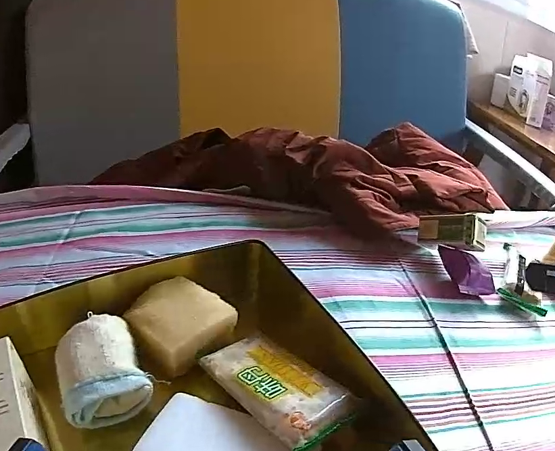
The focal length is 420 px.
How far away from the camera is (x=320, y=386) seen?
0.745 feet

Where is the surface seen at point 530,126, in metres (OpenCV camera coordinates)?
(0.842, -0.376, 1.179)

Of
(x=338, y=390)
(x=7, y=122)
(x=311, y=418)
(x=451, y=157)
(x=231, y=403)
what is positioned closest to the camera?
(x=311, y=418)

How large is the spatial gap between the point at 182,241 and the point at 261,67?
65.7 cm

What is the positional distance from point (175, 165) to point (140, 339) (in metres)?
0.42

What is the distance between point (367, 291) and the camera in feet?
1.21

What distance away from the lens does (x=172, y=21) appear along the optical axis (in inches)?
34.64

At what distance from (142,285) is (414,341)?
0.22 m

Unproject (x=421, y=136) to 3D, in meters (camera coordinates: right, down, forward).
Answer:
(0.282, -0.184, 0.772)

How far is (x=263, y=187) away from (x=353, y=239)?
0.393 ft

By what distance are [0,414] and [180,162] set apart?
1.638 feet

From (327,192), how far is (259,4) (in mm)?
678

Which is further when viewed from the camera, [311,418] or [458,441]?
[458,441]

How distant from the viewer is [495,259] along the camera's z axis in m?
0.46

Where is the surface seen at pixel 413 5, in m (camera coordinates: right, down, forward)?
(0.372, -0.600, 0.955)

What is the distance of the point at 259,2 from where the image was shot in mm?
900

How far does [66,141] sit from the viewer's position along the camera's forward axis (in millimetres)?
921

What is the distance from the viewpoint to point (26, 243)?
40.5cm

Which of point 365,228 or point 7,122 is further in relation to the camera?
point 7,122

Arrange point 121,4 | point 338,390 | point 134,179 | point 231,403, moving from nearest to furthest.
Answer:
point 338,390
point 231,403
point 134,179
point 121,4

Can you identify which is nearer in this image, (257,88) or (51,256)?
(51,256)

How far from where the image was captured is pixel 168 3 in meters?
0.87

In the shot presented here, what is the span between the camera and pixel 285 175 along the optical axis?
18.36 inches
